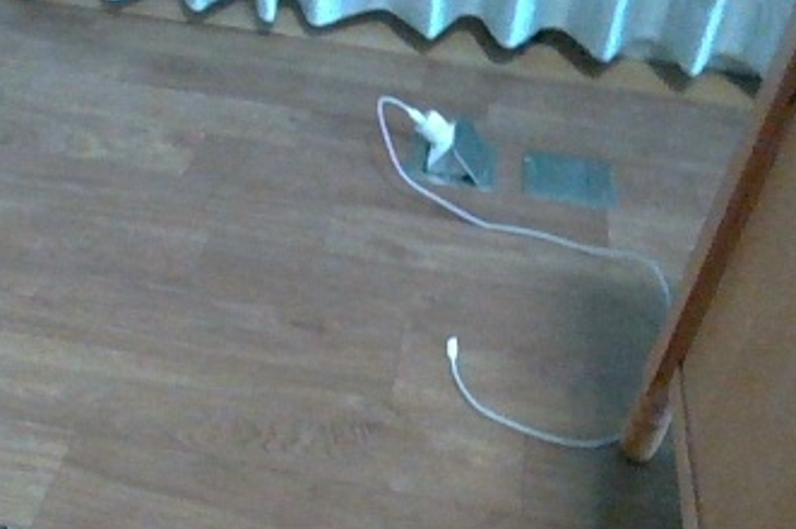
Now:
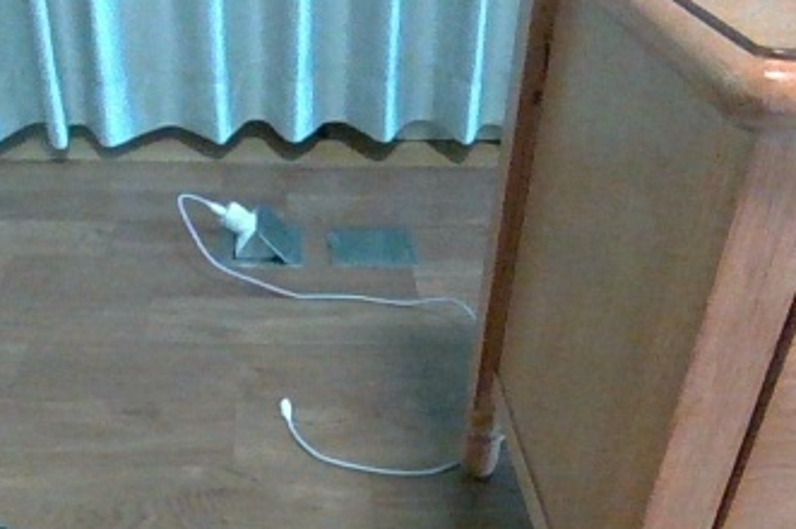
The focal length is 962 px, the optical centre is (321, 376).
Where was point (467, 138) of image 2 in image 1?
[695, 68]
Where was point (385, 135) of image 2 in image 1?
[606, 52]
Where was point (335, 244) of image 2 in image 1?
[531, 170]
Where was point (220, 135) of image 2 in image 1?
[430, 29]
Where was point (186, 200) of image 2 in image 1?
[386, 104]
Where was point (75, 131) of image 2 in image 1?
[284, 1]
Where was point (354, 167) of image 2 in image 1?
[565, 81]
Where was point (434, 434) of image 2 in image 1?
[597, 403]
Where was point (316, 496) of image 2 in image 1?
[467, 448]
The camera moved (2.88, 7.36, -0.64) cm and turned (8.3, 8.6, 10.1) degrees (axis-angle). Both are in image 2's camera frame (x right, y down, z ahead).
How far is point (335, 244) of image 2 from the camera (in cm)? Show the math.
Same point in image 1: (531, 170)
Lens distortion: small
Without the rotation = (531, 170) rotated by (-8.3, -8.6, -10.1) degrees = (355, 295)
Disparity in y = 295 - 244 = 51 px
Pixels from centre = 295 - 376 = -81 px
Depth = (focal length · move down - pixels from centre · move ahead) / disparity = (962 · 7.36 - (-81) · (-0.64)) / 51 = (7080.32 - 51.84) / 51 = 7028.48 / 51 = 137.8 cm
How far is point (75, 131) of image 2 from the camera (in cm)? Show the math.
Same point in image 1: (284, 1)
Lens distortion: small
Without the rotation = (284, 1) rotated by (-8.3, -8.6, -10.1) degrees = (91, 172)
Disparity in y = 172 - 131 = 41 px
Pixels from centre = 172 - 376 = -204 px
Depth = (focal length · move down - pixels from centre · move ahead) / disparity = (962 · 7.36 - (-204) · (-0.64)) / 41 = (7080.32 - 130.56) / 41 = 6949.76 / 41 = 169.5 cm
